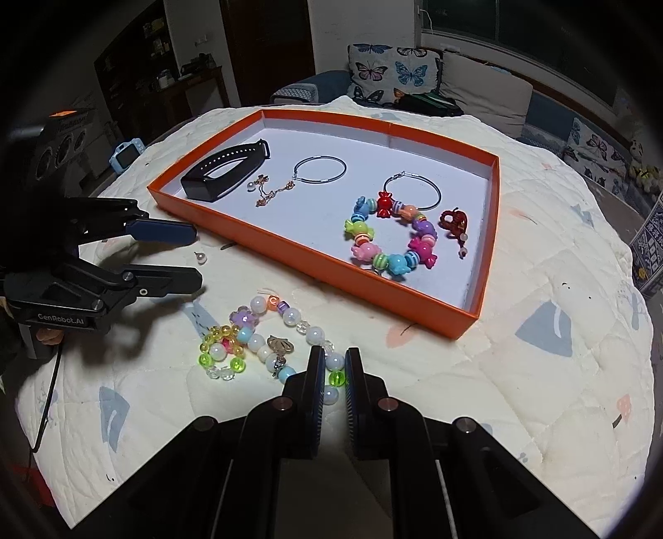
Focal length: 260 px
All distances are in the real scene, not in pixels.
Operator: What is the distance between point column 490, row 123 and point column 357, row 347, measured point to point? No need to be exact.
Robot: 171 centimetres
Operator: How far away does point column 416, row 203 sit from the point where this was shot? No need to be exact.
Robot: 19 centimetres
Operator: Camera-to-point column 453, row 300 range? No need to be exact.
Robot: 14 centimetres
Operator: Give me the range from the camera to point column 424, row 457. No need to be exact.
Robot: 5 centimetres
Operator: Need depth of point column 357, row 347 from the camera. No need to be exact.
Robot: 13 centimetres
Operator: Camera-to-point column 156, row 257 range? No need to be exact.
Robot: 18 centimetres
